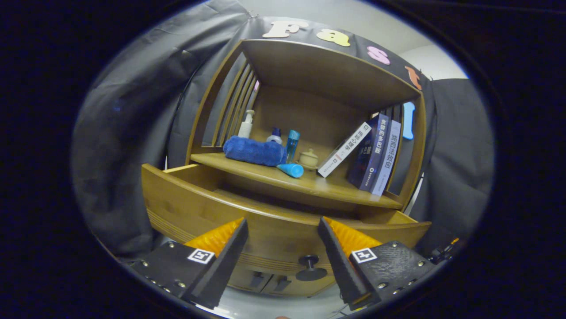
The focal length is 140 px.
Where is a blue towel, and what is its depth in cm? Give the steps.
Position in the image: (244, 149)
Edges: (223, 146), (285, 156)
Size in the image = √((285 - 223)² + (156 - 146)²) = 63 px
Actual size ≈ 16.7 cm
Distance from the camera = focal length · actual size / size in the image = 140 · 16.7 / 63 = 37.1 cm
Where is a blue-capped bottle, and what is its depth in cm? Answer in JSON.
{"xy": [293, 134], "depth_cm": 50.4}
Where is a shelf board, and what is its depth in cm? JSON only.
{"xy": [350, 195], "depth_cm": 29.0}
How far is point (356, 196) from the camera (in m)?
0.296
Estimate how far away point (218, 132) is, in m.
0.363
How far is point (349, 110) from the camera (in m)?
0.571
